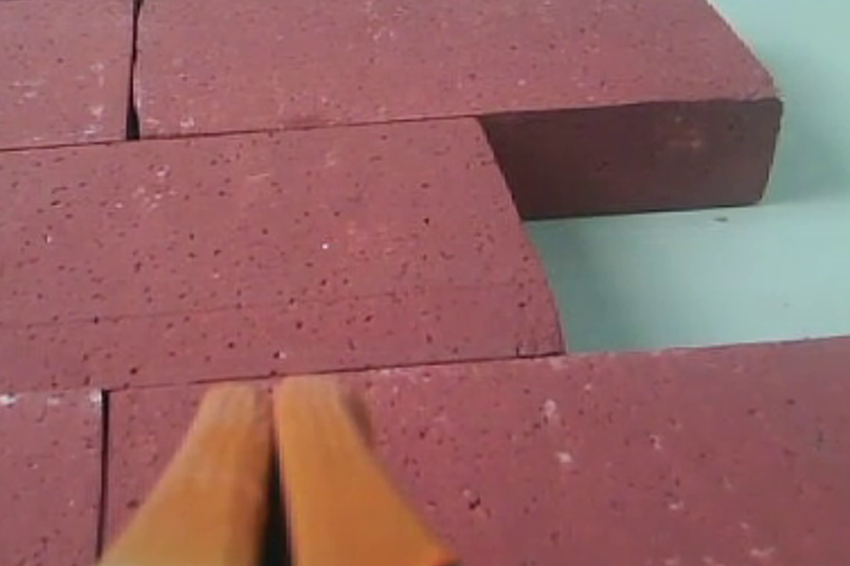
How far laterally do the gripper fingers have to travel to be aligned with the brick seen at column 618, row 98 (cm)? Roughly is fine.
right by 12 cm
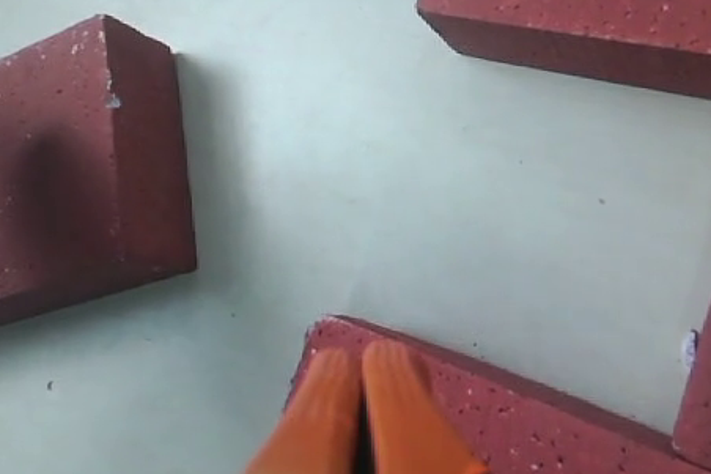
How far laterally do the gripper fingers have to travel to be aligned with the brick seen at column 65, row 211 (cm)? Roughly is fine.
left by 13 cm
